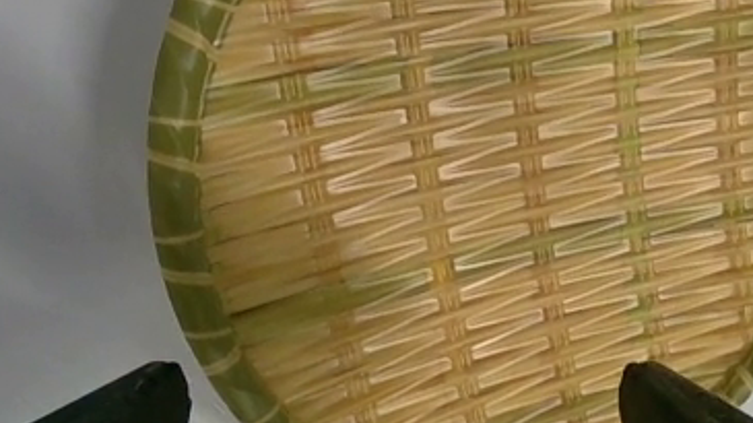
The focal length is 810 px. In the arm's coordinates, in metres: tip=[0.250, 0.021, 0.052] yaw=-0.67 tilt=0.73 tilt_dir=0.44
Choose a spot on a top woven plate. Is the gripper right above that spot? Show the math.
Top woven plate: pixel (510, 91)
Going straight down, the gripper lands at: (351, 330)
Error right in the picture ~ 0.039 m
Error up in the picture ~ 0.050 m
Picture right, in the arm's axes = (cos(yaw), sin(yaw)) = (cos(-0.67), sin(-0.67)) = (0.784, -0.621)
Picture up, in the arm's axes = (-sin(yaw), cos(yaw)) = (0.621, 0.784)
Move = error right * picture right + error up * picture up = 0.039 * (0.784, -0.621) + 0.050 * (0.621, 0.784) = (0.062, 0.015) m
Goal = tip + move = (0.250, 0.021) + (0.062, 0.015) = (0.312, 0.036) m
Distance to move = sqrt(0.062**2 + 0.015**2) = 0.064 m
Lined up (within 0.02 m)? 0.064 >= 0.02, so no
